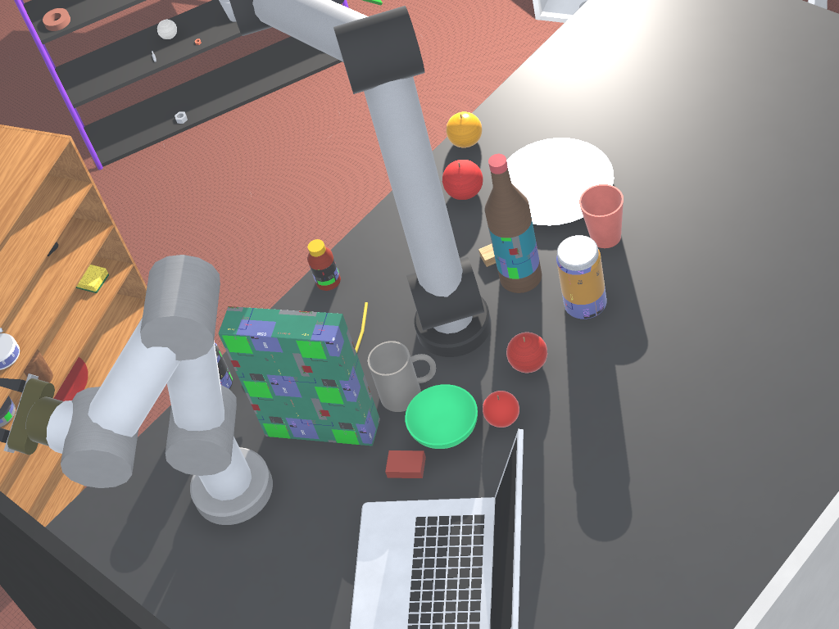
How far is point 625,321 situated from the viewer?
262.0cm

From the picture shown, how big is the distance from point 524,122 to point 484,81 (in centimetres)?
149.0

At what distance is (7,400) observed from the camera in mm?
3548

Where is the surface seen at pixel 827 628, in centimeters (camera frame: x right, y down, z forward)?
(58.1, 44.7, 216.5)

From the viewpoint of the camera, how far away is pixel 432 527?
242.0 centimetres

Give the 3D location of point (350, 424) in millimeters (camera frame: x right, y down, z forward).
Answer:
(-114, 182, 2514)

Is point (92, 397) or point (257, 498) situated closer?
point (92, 397)

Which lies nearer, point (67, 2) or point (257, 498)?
point (257, 498)

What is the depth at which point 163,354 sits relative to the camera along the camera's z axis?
2149mm

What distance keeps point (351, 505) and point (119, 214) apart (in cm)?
209.6

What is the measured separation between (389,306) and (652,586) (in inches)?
28.77

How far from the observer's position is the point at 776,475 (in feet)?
7.811

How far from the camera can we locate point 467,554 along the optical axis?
2.379 meters

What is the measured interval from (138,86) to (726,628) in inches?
118.75

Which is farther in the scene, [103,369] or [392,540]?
[103,369]

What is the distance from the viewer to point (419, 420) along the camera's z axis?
2553mm

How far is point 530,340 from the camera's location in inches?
100.48
